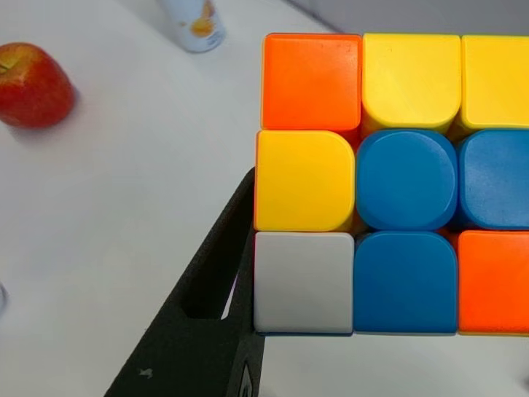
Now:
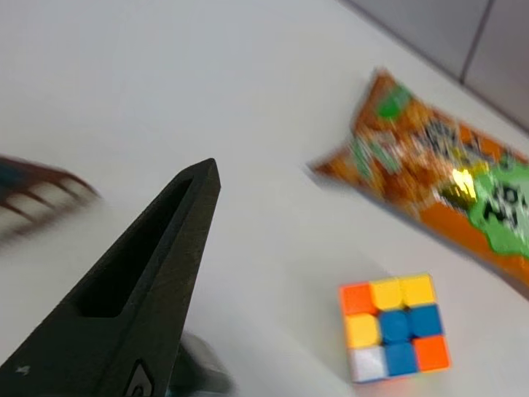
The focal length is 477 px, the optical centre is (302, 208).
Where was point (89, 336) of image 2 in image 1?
on the gripper
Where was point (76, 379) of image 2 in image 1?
on the gripper
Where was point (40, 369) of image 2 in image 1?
on the gripper
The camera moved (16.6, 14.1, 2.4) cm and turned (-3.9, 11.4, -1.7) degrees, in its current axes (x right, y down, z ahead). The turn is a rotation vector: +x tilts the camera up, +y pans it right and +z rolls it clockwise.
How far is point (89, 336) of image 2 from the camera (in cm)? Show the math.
Match in image 1: it moves with the camera, so can't triangulate
Estimated depth ≈ 7.4 cm
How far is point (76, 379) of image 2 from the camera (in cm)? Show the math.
Match in image 1: it moves with the camera, so can't triangulate
Estimated depth ≈ 6.8 cm
